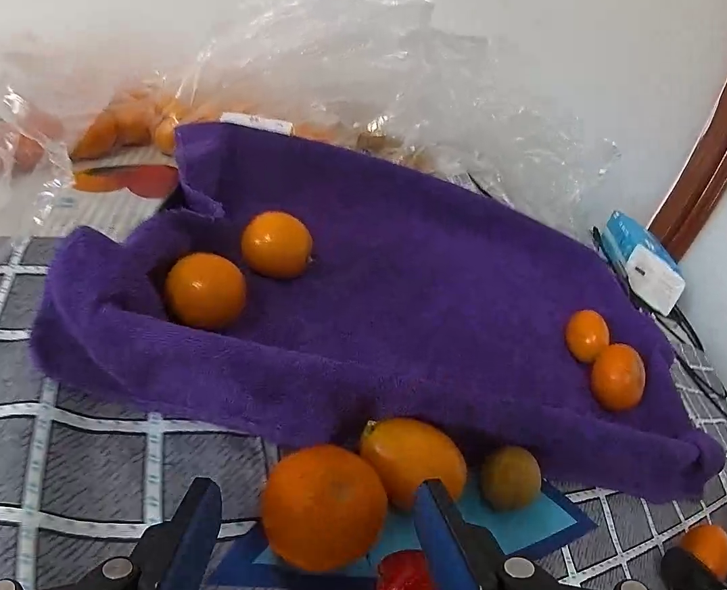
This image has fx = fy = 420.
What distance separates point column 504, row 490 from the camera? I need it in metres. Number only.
0.14

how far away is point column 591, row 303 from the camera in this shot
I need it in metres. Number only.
0.32

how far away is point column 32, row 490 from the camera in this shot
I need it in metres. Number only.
0.09

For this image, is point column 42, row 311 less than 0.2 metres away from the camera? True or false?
True

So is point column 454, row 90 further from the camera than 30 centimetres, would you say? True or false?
True

